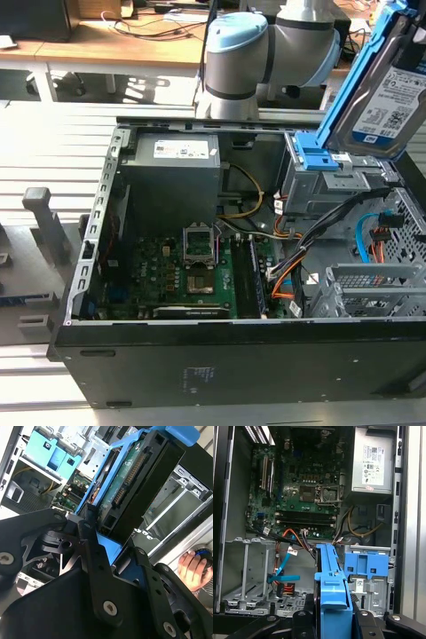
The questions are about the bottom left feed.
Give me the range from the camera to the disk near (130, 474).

Looks like 12.2 cm.

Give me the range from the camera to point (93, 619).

Looks like 6.1 cm.

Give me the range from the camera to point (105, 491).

Looks like 15.6 cm.

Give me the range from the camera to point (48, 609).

Looks like 6.0 cm.

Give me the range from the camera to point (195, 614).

Looks like 9.3 cm.

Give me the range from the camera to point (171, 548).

Looks like 37.6 cm.

